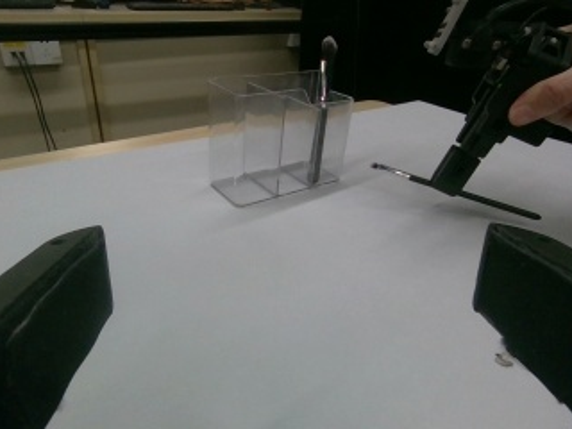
From the viewpoint of this photo, the dark makeup brush at pixel (319,108) is 34.5 centimeters away.
From the viewpoint, the point at (190,75) is farther than the point at (406,310) by approximately 136.7 centimeters.
From the lens, the point at (131,120) is about 153.2 centimeters away.
